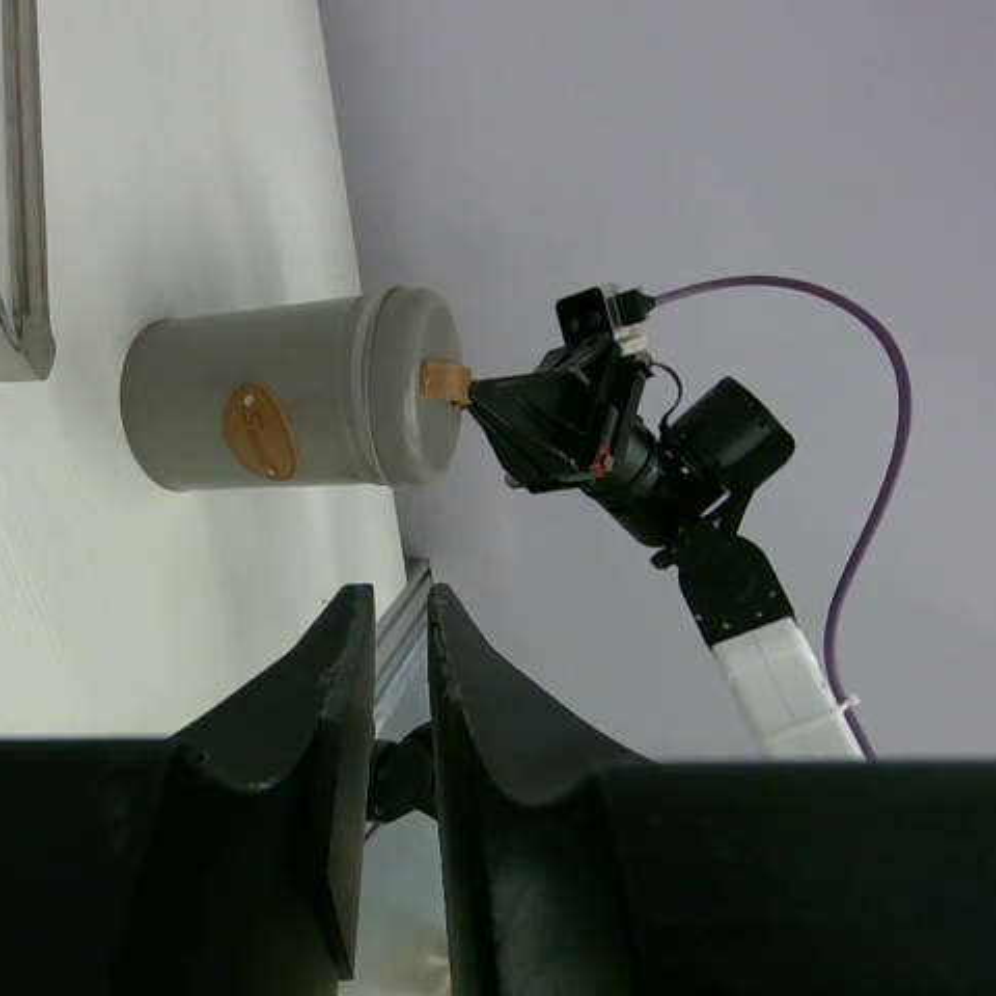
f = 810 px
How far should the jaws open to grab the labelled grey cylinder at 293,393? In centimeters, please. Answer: 9.4
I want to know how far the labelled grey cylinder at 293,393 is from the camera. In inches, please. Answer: 16.2
